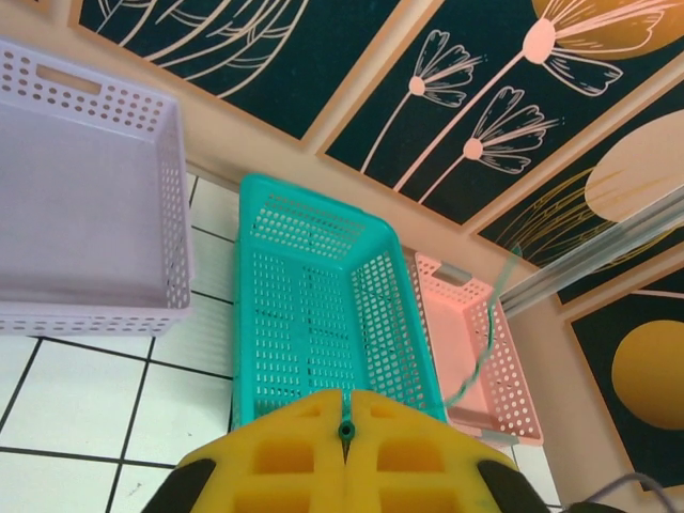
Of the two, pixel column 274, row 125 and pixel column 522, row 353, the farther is pixel column 522, row 353.
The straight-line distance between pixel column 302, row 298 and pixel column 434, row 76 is 14.1 in.
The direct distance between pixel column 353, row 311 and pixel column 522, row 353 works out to 19.0 in.
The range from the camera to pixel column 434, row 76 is 22.4 in.
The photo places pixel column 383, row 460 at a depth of 2.8 in.
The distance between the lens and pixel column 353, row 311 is 25.8 in.
